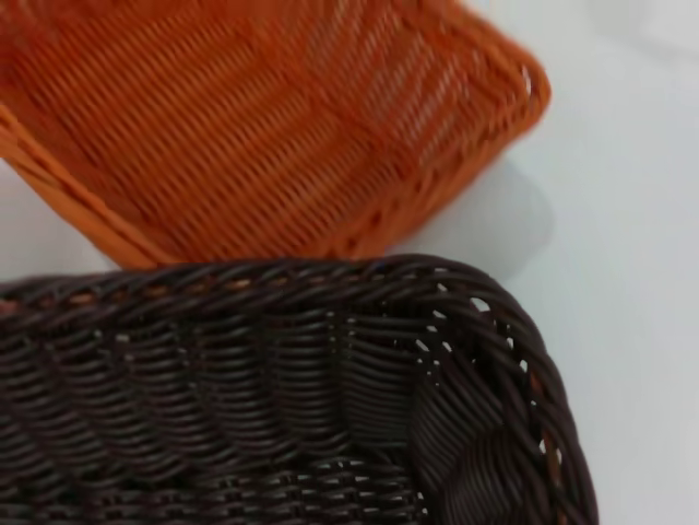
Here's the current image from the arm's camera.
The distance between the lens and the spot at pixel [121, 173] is 15 inches.
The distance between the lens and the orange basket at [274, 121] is 16 inches.
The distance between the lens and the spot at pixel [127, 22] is 17 inches.
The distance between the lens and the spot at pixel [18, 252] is 14 inches.
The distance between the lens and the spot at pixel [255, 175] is 15 inches.
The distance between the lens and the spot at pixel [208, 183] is 15 inches.
